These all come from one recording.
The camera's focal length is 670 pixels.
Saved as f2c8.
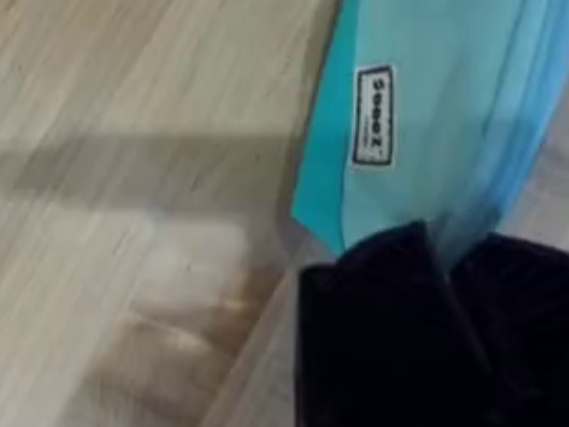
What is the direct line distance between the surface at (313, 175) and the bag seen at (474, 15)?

7.2 centimeters

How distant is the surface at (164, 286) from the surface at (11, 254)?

5.8 centimeters

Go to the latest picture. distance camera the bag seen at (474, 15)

18.0 centimeters

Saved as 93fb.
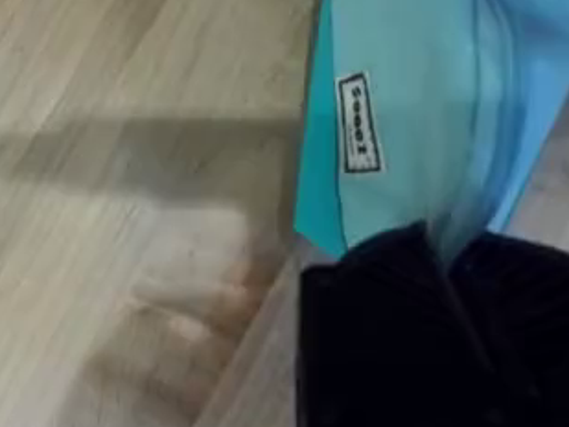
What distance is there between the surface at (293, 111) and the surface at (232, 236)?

5.4 centimeters

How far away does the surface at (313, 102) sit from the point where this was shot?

24.6 centimeters

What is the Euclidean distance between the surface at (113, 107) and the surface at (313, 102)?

7.7 centimeters

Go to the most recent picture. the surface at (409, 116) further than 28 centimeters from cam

no

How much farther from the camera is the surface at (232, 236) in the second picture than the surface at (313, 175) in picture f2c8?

3.6 centimeters

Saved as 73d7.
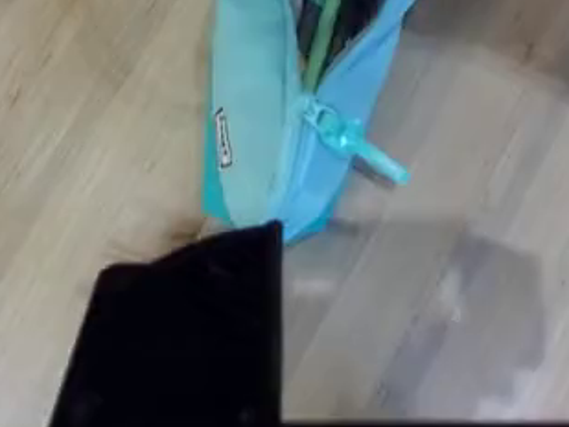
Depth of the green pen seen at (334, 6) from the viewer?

39.7 centimeters

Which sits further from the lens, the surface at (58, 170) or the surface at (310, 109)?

the surface at (58, 170)

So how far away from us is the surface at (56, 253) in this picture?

41.4 centimeters

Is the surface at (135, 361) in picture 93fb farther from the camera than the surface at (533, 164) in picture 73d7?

no

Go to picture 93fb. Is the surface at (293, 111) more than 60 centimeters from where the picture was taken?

no

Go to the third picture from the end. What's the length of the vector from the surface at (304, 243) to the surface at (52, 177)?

10.0 centimeters

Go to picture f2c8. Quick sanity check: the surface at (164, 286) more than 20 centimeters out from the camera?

yes

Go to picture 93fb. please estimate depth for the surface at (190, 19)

25.7 centimeters

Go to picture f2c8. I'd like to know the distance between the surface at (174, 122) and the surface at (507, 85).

13.3 centimeters

